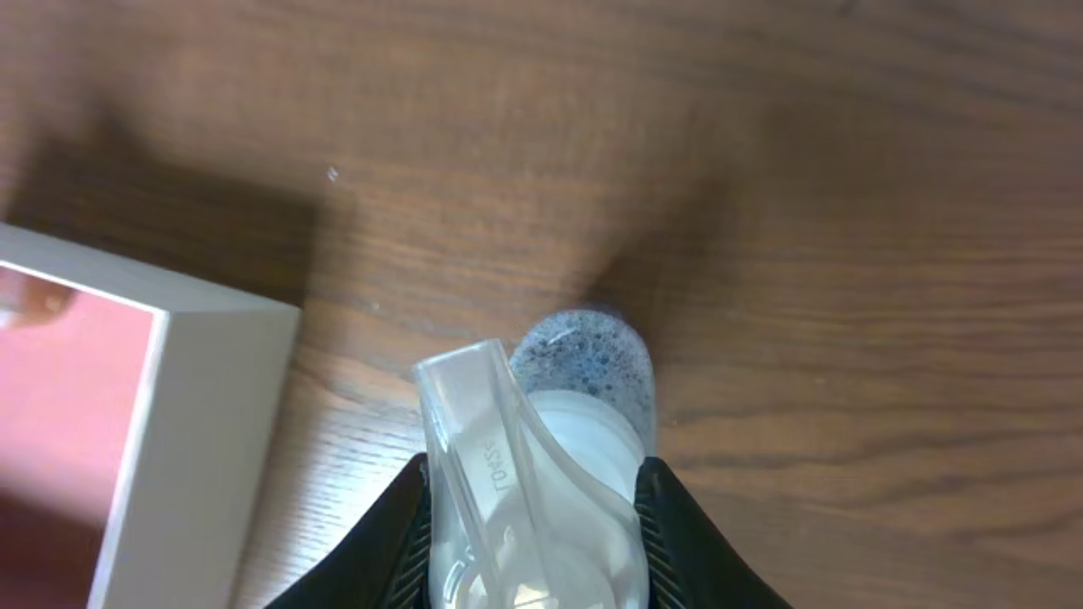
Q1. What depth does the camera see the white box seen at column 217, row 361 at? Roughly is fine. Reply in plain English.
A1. Roughly 228 mm.

